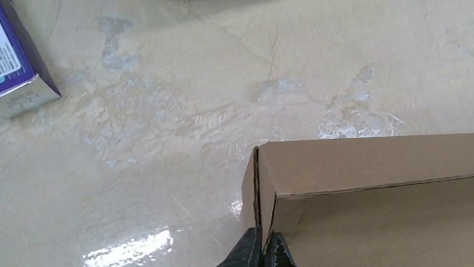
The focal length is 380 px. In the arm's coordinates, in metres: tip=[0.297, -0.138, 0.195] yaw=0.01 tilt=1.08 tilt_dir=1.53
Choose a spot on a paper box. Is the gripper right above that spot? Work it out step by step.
Paper box: at (426, 211)
Going straight down, the gripper lands at: (252, 254)
Error right in the picture ≈ 0.071 m
Error up in the picture ≈ 0.013 m
Picture right, in the arm's axes = (cos(yaw), sin(yaw)) = (cos(0.01), sin(0.01)) = (1.000, 0.010)
Picture up, in the arm's axes = (-sin(yaw), cos(yaw)) = (-0.010, 1.000)
Move = error right × picture right + error up × picture up = 0.071 × (1.000, 0.010) + 0.013 × (-0.010, 1.000) = (0.071, 0.014) m
Target = tip + move = (0.297, -0.138) + (0.071, 0.014) = (0.368, -0.124) m
Length of the move = √(0.071² + 0.014²) = 0.072 m
Lined up (within 0.02 m)? 0.072 ≥ 0.02, so no
